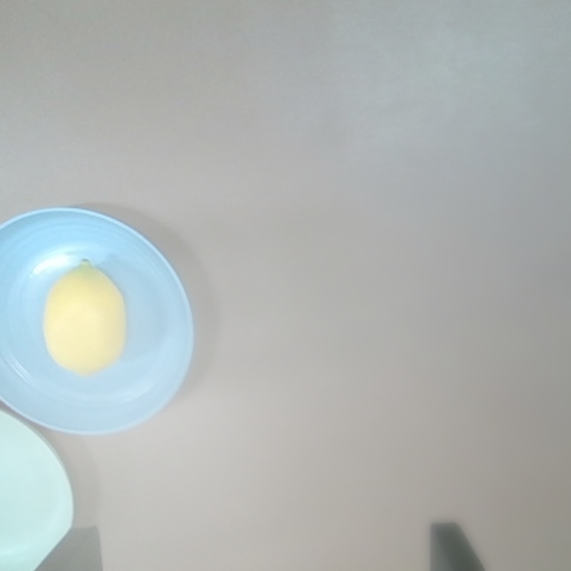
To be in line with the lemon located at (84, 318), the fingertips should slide 6.1 inches to the left.
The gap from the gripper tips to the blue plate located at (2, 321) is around 15.9 inches.
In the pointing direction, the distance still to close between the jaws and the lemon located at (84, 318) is 10.6 inches.
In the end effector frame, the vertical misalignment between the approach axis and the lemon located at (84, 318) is 1.5 inches up.
